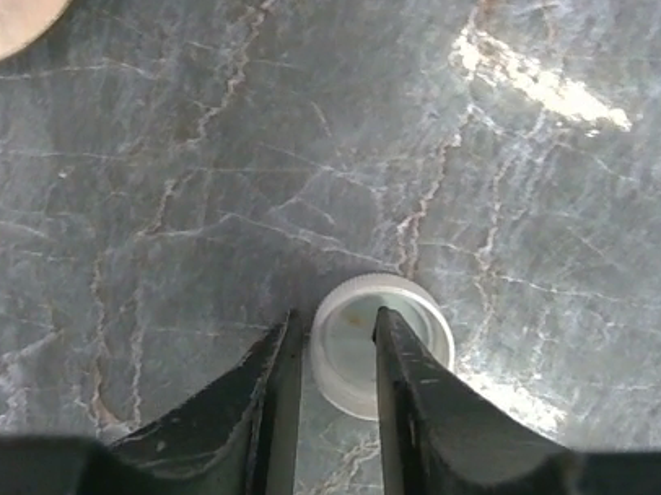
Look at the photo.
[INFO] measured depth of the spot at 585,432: 15.9 centimetres
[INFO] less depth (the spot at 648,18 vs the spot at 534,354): the spot at 648,18
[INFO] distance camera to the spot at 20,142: 14.3 centimetres
